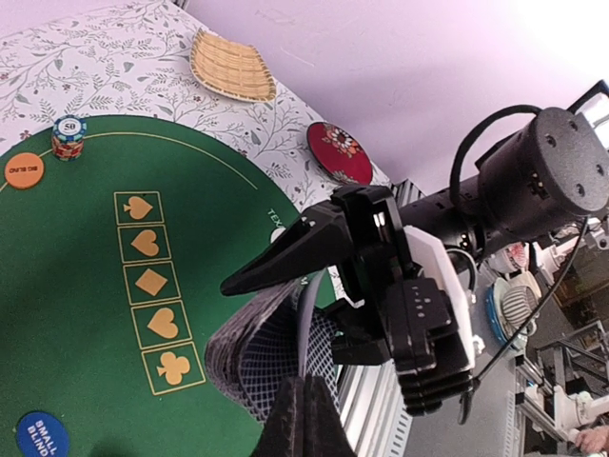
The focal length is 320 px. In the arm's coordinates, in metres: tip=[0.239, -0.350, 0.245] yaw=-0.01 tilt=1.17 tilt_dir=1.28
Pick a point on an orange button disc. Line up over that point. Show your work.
Orange button disc: pixel (24, 170)
Going straight down, the gripper lands at: (253, 397)
Gap right in the image ≈ -0.221 m
Gap up in the image ≈ 0.191 m
Image right, in the arm's axes = (cos(yaw), sin(yaw)) = (cos(-0.01), sin(-0.01)) = (1.000, -0.010)
Image up, in the arm's axes = (-sin(yaw), cos(yaw)) = (0.010, 1.000)
Move = gap right · image right + gap up · image up = -0.221 · (1.000, -0.010) + 0.191 · (0.010, 1.000) = (-0.219, 0.193) m
Goal = tip + move = (0.239, -0.350) + (-0.219, 0.193) = (0.020, -0.157) m
Length of the move = √((-0.219)² + 0.193²) = 0.292 m
Lined up before moving (within 0.02 m)? 0.292 ≥ 0.02, so no
